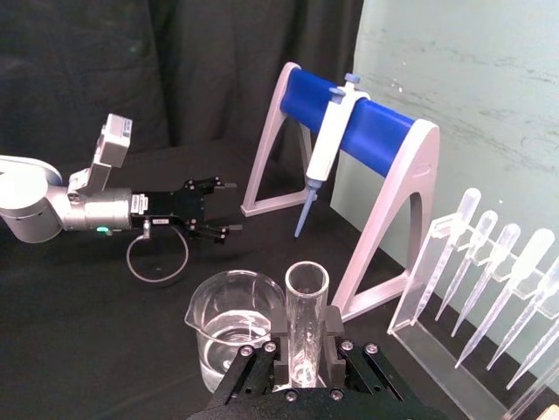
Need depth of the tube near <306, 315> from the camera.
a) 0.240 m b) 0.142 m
b
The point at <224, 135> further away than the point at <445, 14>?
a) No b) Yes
b
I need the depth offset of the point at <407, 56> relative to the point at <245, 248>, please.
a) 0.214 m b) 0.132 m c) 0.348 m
a
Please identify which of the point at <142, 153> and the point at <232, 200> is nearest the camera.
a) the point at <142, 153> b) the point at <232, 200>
b
